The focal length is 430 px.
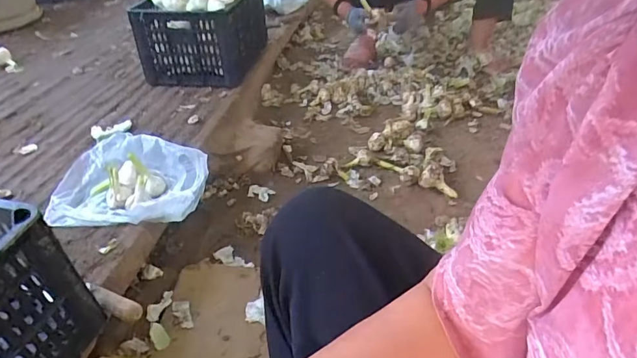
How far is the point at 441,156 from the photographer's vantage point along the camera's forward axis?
3.637 ft

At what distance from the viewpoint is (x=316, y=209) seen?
385 millimetres

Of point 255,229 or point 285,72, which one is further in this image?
point 285,72

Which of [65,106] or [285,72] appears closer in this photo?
[65,106]

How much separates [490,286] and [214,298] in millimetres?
633

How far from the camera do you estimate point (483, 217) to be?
0.874ft

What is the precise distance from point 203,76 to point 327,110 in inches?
14.95

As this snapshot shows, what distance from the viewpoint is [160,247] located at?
2.901 feet

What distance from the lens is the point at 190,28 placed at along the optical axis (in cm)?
119.2

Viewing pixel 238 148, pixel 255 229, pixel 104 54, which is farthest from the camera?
pixel 104 54

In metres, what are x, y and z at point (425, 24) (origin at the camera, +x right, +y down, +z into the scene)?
(0.418, -0.604, 1.669)

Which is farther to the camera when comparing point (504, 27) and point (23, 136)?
point (504, 27)

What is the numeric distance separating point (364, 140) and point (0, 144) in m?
0.919

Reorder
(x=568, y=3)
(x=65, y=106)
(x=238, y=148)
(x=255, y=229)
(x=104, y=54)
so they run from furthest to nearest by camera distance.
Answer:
(x=104, y=54) > (x=65, y=106) > (x=238, y=148) > (x=255, y=229) > (x=568, y=3)

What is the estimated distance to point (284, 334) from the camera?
1.238 feet

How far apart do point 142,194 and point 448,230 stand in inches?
24.29

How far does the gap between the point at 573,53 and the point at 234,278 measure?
75.1 cm

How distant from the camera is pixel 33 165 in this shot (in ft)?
3.251

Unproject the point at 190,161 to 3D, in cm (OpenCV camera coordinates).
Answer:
(-26.1, -3.6, 86.9)

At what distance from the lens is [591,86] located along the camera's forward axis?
0.194 m

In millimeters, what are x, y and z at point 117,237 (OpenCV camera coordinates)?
(-357, 104, 759)

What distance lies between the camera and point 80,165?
880 mm

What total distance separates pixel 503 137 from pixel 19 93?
141.4 centimetres
